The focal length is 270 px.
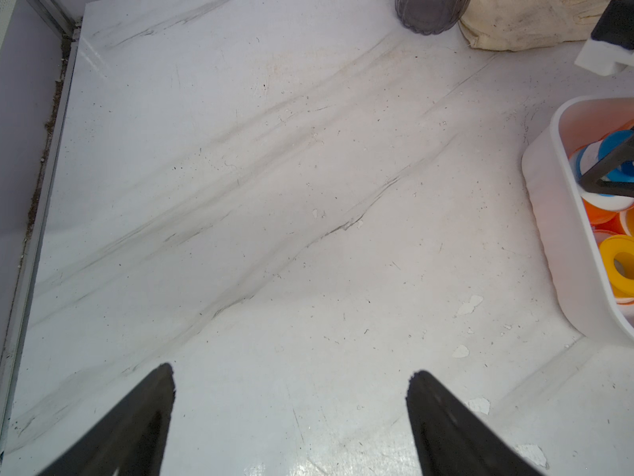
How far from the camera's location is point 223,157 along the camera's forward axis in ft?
1.150

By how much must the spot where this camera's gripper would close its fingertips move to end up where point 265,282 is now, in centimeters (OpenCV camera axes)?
(-5.4, -0.2, 21.0)

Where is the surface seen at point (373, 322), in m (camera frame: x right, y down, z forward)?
(0.060, 0.085, 0.295)

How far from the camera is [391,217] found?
33.0 cm

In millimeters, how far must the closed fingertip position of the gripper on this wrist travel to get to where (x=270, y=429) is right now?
216

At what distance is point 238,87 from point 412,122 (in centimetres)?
25.3

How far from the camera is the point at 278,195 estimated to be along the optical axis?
1.102 feet

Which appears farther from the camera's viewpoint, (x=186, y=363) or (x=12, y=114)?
(x=12, y=114)

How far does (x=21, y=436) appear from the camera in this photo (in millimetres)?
257

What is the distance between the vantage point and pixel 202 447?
0.258 m

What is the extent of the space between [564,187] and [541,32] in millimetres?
276

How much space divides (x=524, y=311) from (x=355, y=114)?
296 mm

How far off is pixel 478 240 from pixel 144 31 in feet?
1.886

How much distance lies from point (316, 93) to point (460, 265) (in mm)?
285

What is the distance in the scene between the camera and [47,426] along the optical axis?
0.852 ft

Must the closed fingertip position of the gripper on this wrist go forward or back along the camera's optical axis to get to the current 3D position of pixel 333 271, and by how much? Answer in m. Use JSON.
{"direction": "forward", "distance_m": 0.214}

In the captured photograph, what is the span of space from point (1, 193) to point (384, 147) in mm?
521

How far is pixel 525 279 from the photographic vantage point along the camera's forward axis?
0.309 m

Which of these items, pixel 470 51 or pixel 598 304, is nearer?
pixel 598 304

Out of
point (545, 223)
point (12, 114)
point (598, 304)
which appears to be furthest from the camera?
point (12, 114)

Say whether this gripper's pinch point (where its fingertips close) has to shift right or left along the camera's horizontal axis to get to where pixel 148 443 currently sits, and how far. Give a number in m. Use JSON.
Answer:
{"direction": "left", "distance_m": 0.044}

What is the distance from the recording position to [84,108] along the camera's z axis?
14.61 inches

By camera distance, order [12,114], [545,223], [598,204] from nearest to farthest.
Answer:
[598,204], [545,223], [12,114]

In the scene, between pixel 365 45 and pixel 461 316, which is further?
pixel 365 45

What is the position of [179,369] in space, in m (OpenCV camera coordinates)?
(-0.147, 0.132, 0.278)

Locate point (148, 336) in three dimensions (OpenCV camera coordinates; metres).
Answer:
(-0.188, 0.103, 0.286)

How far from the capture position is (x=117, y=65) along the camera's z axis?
39.4cm
